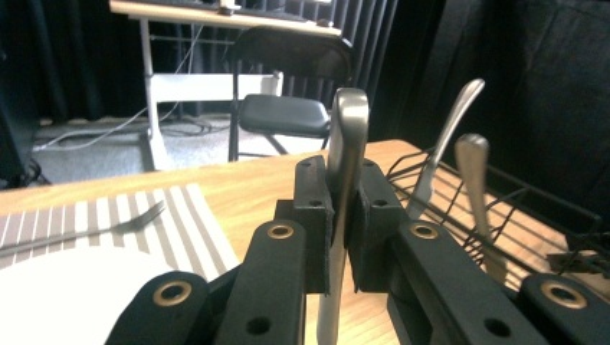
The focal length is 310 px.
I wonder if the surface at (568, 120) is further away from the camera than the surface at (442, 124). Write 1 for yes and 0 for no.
0
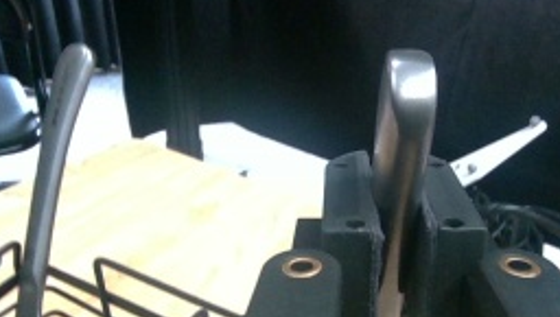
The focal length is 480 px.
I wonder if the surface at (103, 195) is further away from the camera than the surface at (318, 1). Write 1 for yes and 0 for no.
0
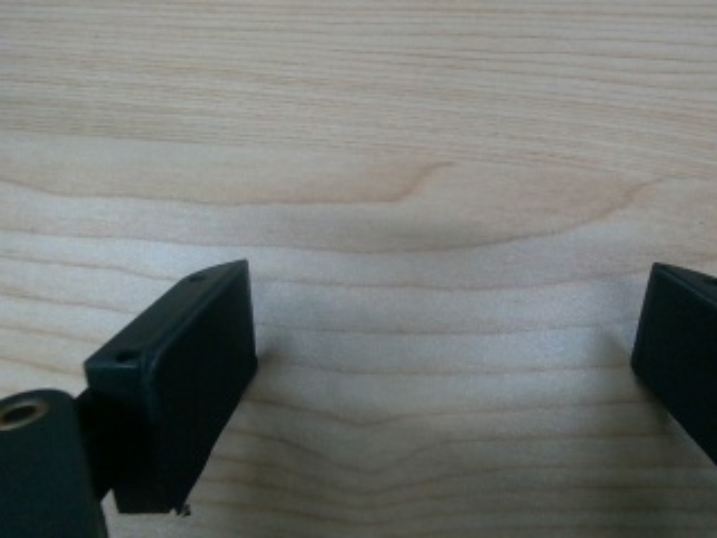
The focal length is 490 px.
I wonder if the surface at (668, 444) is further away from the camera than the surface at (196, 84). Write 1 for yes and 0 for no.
0
